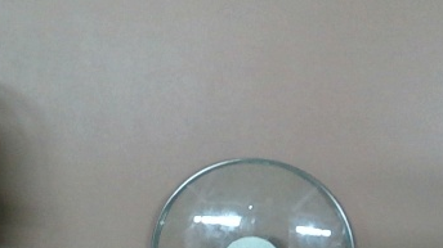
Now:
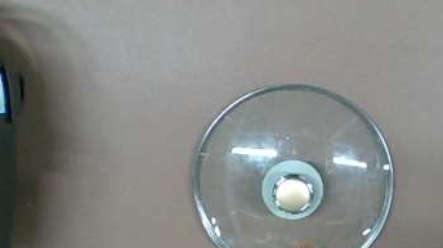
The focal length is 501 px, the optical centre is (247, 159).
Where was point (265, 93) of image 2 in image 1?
[224, 166]
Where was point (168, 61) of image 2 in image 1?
[125, 133]
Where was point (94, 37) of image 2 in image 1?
[50, 109]
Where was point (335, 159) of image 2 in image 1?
[296, 232]
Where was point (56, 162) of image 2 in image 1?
[8, 236]
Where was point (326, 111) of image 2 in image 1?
[286, 184]
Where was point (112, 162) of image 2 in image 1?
[67, 236]
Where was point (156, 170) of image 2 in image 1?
[112, 244]
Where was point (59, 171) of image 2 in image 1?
[12, 245]
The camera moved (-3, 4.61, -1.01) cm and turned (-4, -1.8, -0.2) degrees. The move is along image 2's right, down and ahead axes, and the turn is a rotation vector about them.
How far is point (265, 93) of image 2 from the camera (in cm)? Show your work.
Match in image 1: (224, 166)
Lens distortion: small
Without the rotation = (224, 166) rotated by (4, 1.8, 0.2) degrees = (240, 131)
Parallax in y = 131 - 93 = 38 px
Pixels from centre = 131 - 159 = -28 px
Depth = (focal length * move down - pixels from centre * move ahead) / parallax = (501 * 4.61 - (-28) * (-1.01)) / 38 = (2309.61 - 28.28) / 38 = 2281.33 / 38 = 60.0 cm
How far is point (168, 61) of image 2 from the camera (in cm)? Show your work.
Match in image 1: (125, 133)
Lens distortion: small
Without the rotation = (125, 133) rotated by (4, 1.8, 0.2) degrees = (141, 98)
Parallax in y = 98 - 61 = 37 px
Pixels from centre = 98 - 159 = -61 px
Depth = (focal length * move down - pixels from centre * move ahead) / parallax = (501 * 4.61 - (-61) * (-1.01)) / 37 = (2309.61 - 61.61) / 37 = 2248 / 37 = 60.8 cm
